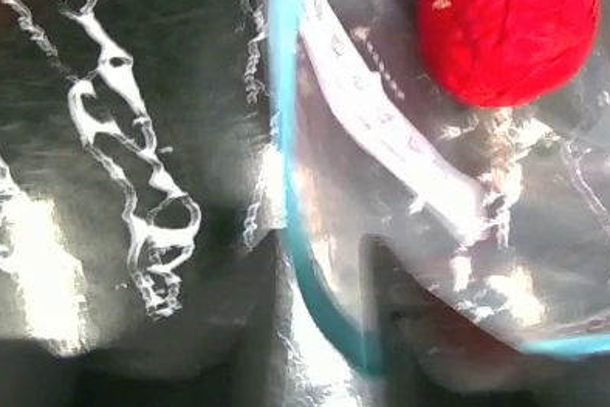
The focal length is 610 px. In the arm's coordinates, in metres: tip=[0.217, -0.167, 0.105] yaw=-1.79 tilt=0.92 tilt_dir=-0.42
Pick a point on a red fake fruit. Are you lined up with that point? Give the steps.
Red fake fruit: at (507, 14)
Where the gripper would land if lowered vertically: (267, 226)
Gap right in the picture ~ 0.072 m
Gap up in the picture ~ 0.074 m
Picture right, in the arm's axes = (cos(yaw), sin(yaw)) = (cos(-1.79), sin(-1.79)) = (-0.217, -0.976)
Picture up, in the arm's axes = (-sin(yaw), cos(yaw)) = (0.976, -0.217)
Move = gap right * picture right + gap up * picture up = 0.072 * (-0.217, -0.976) + 0.074 * (0.976, -0.217) = (0.057, -0.086) m
Goal = tip + move = (0.217, -0.167) + (0.057, -0.086) = (0.274, -0.253) m
Length of the move = sqrt(0.057**2 + (-0.086)**2) = 0.103 m
Lined up (within 0.02 m)? 0.103 >= 0.02, so no
